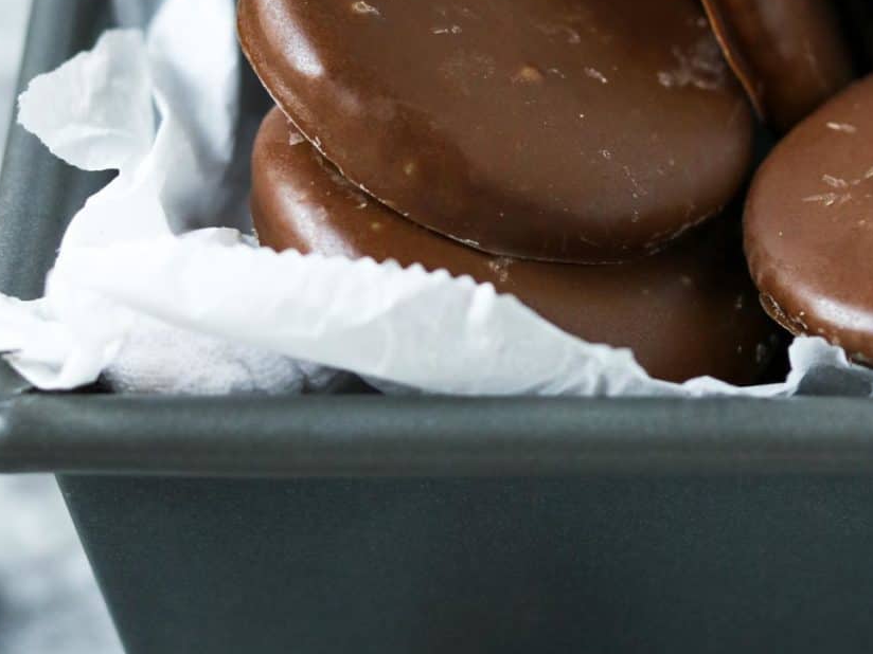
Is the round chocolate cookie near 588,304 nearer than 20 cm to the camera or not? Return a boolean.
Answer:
False
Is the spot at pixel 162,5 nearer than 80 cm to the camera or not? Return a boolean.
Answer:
True
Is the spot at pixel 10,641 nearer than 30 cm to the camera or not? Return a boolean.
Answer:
False
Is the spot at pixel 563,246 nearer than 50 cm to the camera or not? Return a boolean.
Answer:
True
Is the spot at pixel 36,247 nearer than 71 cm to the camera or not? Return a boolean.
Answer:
True
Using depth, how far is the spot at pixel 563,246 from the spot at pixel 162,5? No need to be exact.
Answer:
Around 3 in.
